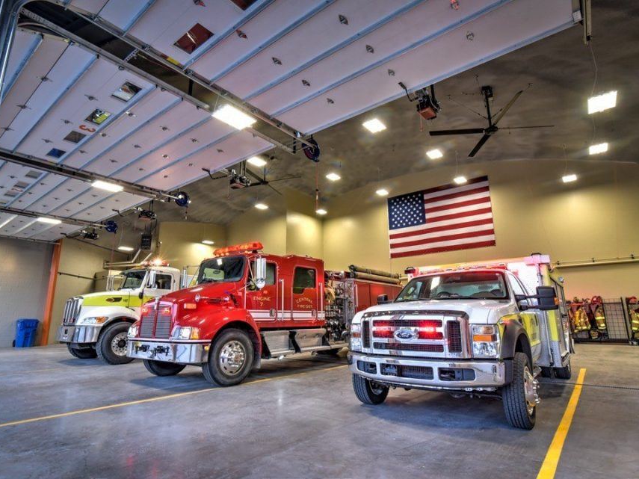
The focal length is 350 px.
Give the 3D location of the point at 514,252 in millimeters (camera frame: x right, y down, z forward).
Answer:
(8281, 539, 15212)

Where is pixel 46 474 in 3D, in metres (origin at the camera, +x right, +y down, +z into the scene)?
(-2.11, 1.82, 2.61)

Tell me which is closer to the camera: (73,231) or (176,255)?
(73,231)

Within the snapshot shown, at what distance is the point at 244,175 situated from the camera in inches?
502

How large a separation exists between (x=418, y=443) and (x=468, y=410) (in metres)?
1.53

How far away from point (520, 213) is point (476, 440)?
14.3 m

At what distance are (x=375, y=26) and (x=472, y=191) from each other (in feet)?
41.6

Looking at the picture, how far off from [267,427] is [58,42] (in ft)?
20.6

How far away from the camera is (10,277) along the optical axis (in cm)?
1641

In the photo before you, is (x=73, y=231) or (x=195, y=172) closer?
(x=195, y=172)

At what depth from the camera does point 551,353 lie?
5691 millimetres

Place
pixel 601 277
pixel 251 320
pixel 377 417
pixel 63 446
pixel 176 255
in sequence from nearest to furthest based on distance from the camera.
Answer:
pixel 63 446
pixel 377 417
pixel 251 320
pixel 601 277
pixel 176 255

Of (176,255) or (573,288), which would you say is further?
(176,255)

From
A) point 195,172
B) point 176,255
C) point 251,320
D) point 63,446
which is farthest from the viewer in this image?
point 176,255

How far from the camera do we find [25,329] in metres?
16.0

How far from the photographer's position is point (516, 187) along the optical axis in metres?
15.6

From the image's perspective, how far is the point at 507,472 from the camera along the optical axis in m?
2.72

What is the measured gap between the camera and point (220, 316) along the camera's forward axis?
6.06 m

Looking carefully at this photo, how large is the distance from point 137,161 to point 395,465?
923cm

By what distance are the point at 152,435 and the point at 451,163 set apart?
1605cm

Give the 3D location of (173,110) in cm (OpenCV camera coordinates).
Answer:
(-299, -264, 703)

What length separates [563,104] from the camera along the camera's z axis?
1047 centimetres

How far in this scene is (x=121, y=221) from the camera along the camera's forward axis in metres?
18.1
